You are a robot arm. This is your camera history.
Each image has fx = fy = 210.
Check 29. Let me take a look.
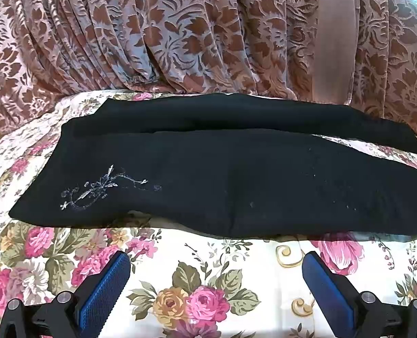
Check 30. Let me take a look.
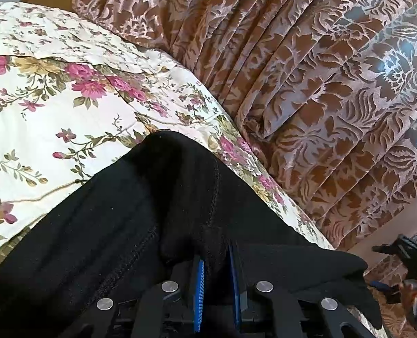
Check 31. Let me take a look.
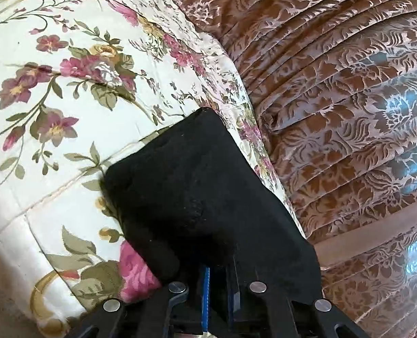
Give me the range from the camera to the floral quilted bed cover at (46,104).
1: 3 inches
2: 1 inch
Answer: 1: 3 inches
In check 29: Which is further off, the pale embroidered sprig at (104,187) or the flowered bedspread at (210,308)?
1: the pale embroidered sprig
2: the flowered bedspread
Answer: 1: the pale embroidered sprig
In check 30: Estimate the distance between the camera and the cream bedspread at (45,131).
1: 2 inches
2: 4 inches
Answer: 2: 4 inches
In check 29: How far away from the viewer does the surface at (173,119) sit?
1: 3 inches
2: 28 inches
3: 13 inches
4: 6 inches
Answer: 3: 13 inches
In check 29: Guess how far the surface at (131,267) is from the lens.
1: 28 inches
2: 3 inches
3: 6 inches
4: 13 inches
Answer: 3: 6 inches
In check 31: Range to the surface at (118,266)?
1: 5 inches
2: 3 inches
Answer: 2: 3 inches
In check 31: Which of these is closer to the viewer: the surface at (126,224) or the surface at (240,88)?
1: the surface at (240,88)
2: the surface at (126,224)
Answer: 2: the surface at (126,224)
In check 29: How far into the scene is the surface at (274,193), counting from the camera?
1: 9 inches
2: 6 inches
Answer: 1: 9 inches
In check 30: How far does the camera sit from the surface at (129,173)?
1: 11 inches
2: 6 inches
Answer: 2: 6 inches
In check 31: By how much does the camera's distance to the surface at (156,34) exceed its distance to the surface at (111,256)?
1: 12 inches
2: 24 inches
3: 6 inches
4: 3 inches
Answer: 3: 6 inches
